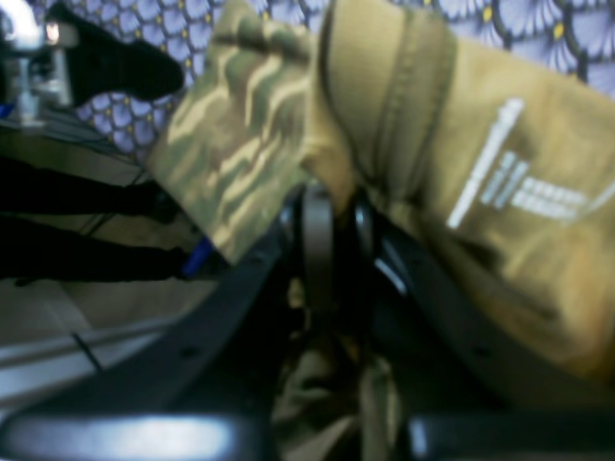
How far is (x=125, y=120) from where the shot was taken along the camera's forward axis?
0.35 metres

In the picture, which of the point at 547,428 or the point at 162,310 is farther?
the point at 162,310

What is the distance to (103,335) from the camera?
0.28 metres

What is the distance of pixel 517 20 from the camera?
0.17 metres

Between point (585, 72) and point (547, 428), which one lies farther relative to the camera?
point (585, 72)

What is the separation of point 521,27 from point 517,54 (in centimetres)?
1.4

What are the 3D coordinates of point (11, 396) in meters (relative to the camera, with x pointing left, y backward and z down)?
(0.164, -0.208, 0.092)

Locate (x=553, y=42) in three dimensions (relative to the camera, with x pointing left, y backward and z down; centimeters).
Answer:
(-12.3, -16.4, -9.4)

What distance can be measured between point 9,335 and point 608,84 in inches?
73.68

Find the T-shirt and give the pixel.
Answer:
[504,193]

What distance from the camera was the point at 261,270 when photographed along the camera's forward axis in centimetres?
8.2

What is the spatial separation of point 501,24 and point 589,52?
45mm

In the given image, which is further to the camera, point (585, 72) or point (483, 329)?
point (585, 72)

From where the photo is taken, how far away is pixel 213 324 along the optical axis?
66mm

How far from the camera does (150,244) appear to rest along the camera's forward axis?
4.618 feet

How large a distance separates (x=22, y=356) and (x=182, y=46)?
26.1 cm

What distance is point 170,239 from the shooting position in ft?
4.46

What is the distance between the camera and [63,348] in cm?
25.5
